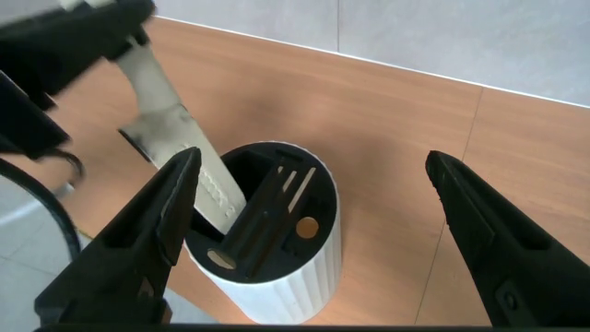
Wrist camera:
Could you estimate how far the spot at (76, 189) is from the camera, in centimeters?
Its depth is about 58.2 cm.
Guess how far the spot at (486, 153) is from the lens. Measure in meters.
Maybe 0.507 m.
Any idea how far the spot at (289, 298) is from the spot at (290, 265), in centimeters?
~5.5 cm
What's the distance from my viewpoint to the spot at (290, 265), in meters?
Its depth is about 0.253 m.
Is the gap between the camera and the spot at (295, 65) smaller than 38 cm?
No
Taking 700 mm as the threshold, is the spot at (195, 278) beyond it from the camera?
No
